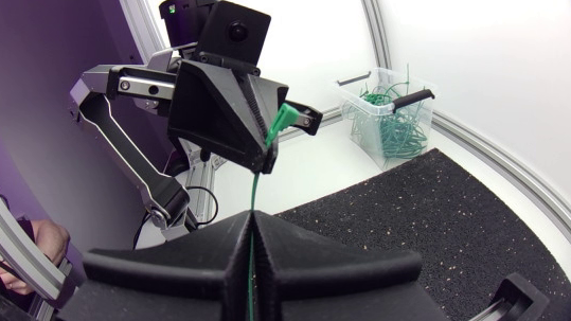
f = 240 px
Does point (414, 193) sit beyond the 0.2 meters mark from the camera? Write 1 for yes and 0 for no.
1
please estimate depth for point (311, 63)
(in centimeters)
Estimated at 75.6 centimeters.
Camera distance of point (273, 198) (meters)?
Estimated at 0.580 meters.
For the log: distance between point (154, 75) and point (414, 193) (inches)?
Roughly 18.9 inches.
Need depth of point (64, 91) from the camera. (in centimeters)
About 115.1 centimeters.
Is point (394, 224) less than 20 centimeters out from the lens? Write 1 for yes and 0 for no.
0
